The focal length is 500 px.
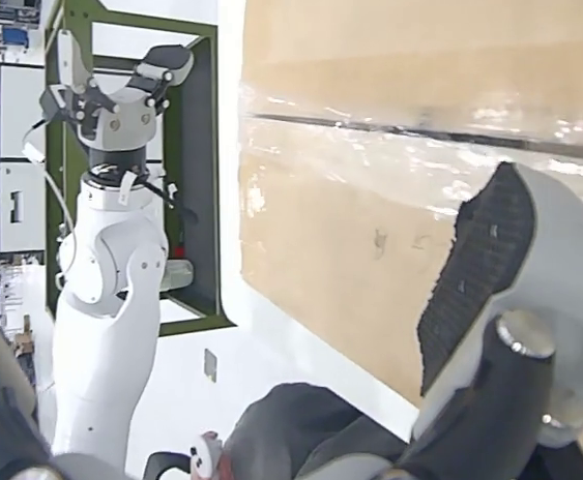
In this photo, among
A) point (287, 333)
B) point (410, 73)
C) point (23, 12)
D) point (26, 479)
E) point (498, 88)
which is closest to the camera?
point (26, 479)

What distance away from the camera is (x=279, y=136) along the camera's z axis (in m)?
0.296

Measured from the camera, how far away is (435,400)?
8.3cm

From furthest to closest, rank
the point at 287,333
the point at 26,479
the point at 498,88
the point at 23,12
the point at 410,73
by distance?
the point at 23,12 > the point at 287,333 > the point at 410,73 > the point at 498,88 > the point at 26,479

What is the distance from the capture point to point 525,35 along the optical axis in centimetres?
15.4

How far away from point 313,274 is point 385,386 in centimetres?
7.2

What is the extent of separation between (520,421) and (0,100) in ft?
6.079

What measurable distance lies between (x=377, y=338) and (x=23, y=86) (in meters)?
1.711

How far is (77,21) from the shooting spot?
2.718 ft

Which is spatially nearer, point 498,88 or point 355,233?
point 498,88

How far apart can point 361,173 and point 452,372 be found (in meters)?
0.167

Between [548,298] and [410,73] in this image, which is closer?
[548,298]

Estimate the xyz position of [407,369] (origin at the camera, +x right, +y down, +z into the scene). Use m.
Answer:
(0.050, 0.056, 0.230)

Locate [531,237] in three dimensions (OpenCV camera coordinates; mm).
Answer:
(39, -1, 84)

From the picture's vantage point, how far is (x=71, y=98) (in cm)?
41.7

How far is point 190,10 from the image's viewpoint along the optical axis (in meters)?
2.087

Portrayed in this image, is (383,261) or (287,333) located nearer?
(383,261)

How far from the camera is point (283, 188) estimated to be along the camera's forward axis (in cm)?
30.0

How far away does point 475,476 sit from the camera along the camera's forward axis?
68 millimetres

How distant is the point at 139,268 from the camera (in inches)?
19.47

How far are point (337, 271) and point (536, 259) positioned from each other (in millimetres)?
185

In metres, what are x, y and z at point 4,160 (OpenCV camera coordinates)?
(-1.007, -0.270, 1.599)
